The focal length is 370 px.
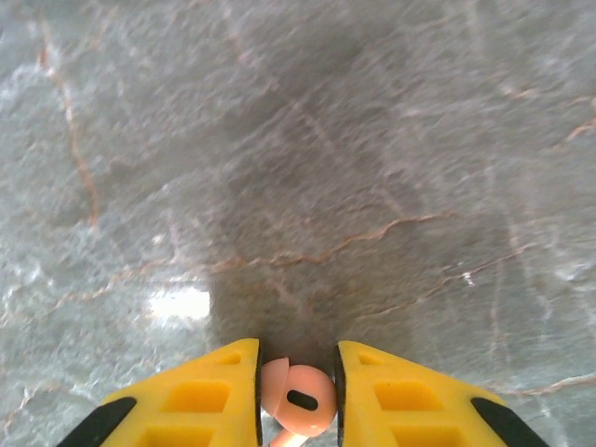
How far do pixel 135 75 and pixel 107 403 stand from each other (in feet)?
0.202

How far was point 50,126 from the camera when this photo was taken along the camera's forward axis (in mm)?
78

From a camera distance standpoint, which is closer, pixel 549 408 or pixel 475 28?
pixel 475 28

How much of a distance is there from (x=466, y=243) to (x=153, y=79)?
0.246ft

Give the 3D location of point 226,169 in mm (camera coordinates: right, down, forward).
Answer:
(-16, -11, 78)

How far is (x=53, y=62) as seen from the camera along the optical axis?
0.240ft

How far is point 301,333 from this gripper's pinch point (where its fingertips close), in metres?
0.007

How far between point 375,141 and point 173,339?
0.071 meters

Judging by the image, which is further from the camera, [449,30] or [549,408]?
[549,408]

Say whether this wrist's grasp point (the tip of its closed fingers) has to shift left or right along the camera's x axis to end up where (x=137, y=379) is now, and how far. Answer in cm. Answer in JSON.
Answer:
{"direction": "left", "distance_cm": 4.6}

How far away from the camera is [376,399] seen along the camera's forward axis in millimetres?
64

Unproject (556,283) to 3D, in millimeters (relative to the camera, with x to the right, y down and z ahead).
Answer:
(59, 14, 83)

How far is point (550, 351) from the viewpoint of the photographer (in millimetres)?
89

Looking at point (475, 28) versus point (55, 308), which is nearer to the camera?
point (475, 28)

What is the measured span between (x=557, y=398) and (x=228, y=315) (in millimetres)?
88

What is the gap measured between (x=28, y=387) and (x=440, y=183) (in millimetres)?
125

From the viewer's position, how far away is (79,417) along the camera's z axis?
10.7 centimetres

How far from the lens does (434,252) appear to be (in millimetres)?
82

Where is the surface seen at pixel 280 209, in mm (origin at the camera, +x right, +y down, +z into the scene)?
(-5, -2, 81)

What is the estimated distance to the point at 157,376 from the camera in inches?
2.79

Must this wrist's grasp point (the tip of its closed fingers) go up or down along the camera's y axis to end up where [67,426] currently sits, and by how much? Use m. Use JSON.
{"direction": "down", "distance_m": 0.027}

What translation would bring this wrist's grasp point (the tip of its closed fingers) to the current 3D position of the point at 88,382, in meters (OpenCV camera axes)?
(-0.061, 0.011, 0.009)

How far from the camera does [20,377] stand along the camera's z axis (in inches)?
4.04

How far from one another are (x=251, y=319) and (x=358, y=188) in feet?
0.139

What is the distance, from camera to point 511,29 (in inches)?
2.60
